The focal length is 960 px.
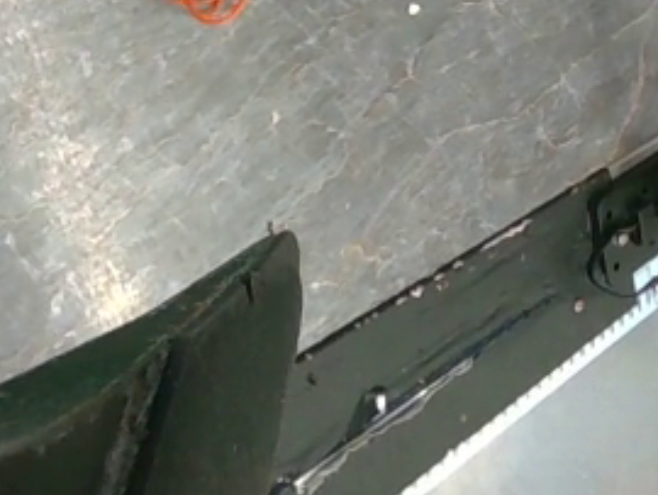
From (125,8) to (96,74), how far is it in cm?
3.0

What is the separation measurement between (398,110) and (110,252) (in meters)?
0.165

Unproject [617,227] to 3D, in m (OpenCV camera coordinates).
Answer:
(0.195, -0.012, 0.631)

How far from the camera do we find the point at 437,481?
598 mm

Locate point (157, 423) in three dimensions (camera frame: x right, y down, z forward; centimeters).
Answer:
(-1.5, 1.6, 9.5)

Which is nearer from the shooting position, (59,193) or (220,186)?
(59,193)

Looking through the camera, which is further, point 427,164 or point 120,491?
point 427,164

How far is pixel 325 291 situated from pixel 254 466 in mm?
390

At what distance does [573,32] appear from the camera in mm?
577

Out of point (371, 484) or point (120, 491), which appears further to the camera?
point (371, 484)

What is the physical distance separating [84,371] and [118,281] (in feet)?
1.178

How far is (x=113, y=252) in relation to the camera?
0.445m

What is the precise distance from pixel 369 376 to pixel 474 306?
0.081m

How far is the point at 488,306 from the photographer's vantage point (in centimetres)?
59.0

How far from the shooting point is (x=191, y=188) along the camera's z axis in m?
0.459

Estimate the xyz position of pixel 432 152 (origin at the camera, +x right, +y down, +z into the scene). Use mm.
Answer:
(58, -53, 535)

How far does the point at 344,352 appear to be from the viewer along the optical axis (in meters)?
0.533

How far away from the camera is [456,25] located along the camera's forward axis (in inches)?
20.54

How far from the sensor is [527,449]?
25.24 inches

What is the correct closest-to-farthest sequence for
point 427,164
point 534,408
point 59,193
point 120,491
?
point 120,491
point 59,193
point 427,164
point 534,408

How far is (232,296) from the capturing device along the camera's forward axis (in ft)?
0.388

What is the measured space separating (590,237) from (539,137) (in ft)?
0.295

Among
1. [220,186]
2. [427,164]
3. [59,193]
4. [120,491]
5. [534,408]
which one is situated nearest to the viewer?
[120,491]
